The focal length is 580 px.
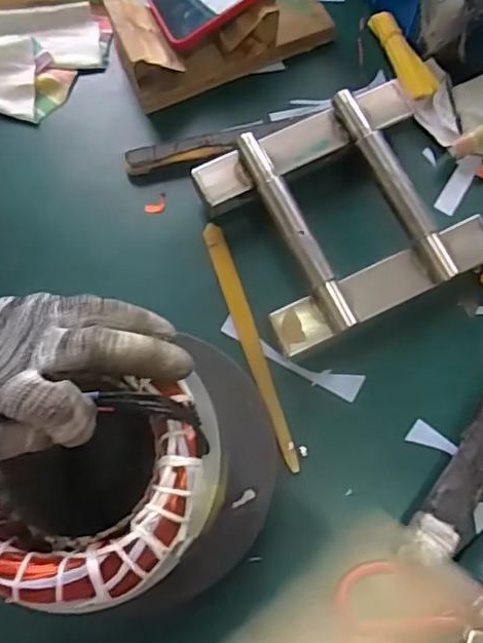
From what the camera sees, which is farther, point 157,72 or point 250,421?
point 157,72

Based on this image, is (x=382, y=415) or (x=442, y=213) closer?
(x=382, y=415)

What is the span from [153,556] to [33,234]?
1.113 feet

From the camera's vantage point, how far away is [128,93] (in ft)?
1.842

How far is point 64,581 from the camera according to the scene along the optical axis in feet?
0.896

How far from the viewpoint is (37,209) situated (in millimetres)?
526

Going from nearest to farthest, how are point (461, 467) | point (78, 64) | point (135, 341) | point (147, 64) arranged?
1. point (135, 341)
2. point (461, 467)
3. point (147, 64)
4. point (78, 64)

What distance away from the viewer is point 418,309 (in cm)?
46.9

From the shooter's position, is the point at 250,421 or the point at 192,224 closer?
the point at 250,421

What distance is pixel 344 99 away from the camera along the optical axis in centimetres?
47.8

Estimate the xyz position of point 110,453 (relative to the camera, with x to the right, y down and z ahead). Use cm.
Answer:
(-10.2, 10.2, 45.6)

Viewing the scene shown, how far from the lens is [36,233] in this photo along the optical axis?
521 mm

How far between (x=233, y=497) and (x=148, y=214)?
0.253m

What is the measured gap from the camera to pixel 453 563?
425mm

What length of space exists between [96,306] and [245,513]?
0.214 m

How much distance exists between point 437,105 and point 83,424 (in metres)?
0.455

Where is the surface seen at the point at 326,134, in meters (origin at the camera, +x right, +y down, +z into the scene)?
(0.073, -0.161, 0.493)

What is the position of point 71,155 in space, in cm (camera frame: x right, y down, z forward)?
(-15.9, -15.6, 53.6)

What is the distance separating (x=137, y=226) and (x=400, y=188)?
229mm

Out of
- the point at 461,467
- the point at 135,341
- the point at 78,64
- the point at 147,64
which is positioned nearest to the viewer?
the point at 135,341

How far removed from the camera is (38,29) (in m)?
0.563

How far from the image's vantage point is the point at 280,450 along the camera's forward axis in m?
0.450

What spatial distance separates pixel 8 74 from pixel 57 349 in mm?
386
